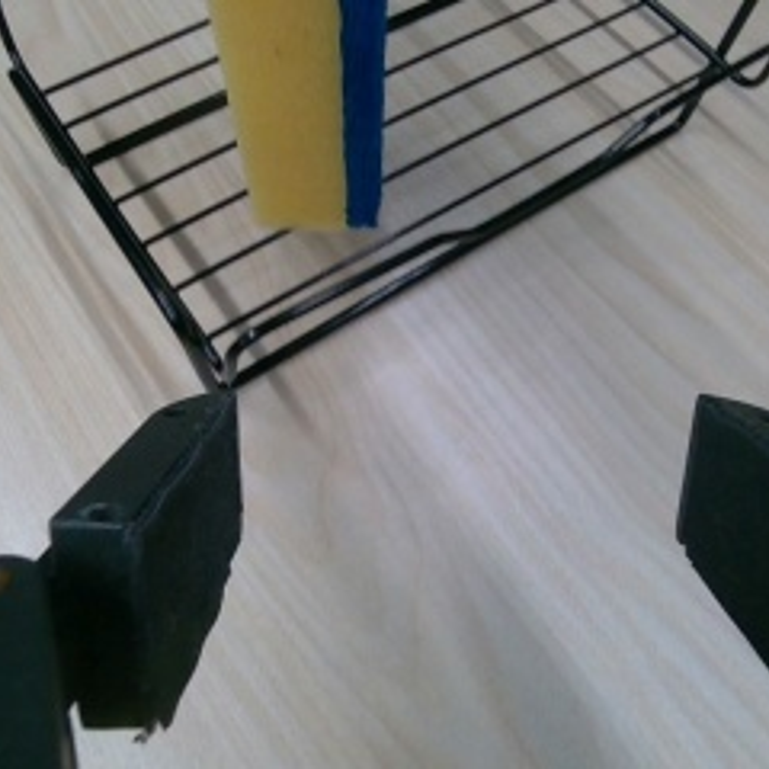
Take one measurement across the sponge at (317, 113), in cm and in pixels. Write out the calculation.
Physical size ≈ 3.4 cm
Edges: (232, 113), (379, 113)
Size in pixels = 379 - 232 = 147 px
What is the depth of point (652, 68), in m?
0.280
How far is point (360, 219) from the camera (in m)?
0.187
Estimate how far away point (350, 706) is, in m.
0.173
